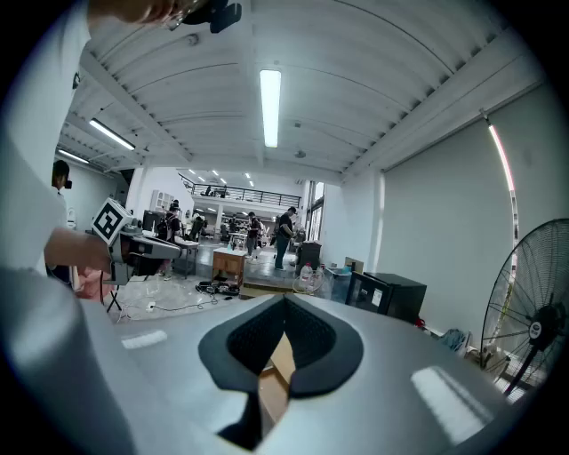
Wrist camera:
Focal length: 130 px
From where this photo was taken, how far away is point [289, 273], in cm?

I'd say 351.9 cm.

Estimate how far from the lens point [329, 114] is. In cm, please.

I'd say 141.9 cm.

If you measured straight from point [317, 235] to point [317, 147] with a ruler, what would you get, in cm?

The distance is about 374.8 cm.

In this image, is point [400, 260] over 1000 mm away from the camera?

Yep

